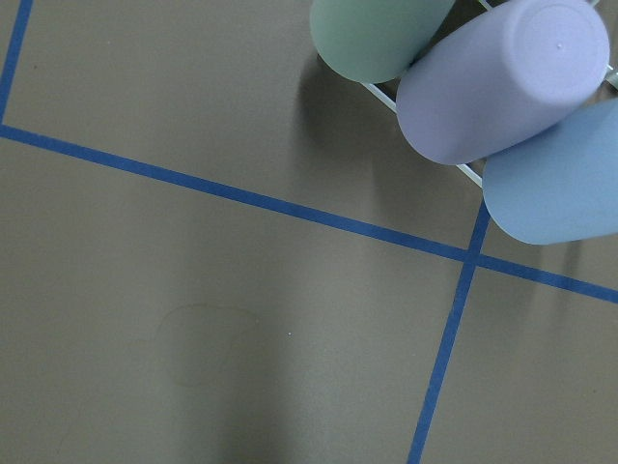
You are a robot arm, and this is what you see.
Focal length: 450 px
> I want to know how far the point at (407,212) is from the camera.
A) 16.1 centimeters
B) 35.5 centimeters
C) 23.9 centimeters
B
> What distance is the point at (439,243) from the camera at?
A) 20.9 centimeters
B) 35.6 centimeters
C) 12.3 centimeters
B
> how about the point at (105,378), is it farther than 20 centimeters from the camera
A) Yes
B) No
A
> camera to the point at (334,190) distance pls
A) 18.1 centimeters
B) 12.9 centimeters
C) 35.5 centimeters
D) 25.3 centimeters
C
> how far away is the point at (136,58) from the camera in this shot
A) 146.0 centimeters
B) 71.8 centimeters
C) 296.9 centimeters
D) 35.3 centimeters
D
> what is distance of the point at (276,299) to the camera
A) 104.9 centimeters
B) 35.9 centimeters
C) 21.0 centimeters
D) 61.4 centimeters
B
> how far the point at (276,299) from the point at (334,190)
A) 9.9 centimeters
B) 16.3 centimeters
A
